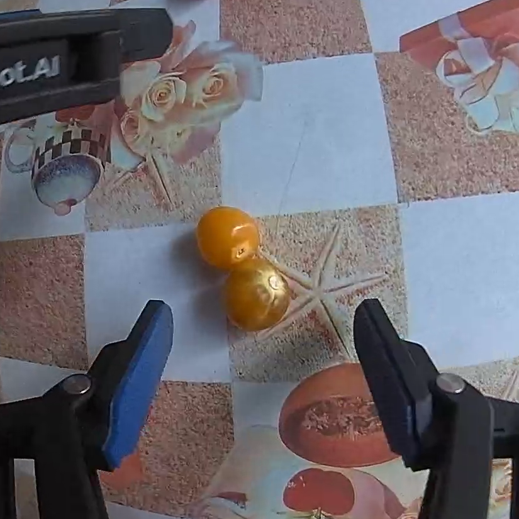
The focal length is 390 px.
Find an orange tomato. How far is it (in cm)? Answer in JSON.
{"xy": [227, 234], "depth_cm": 12.9}
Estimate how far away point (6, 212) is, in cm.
17.4
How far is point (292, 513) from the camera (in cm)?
11.6
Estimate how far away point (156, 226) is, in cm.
15.4
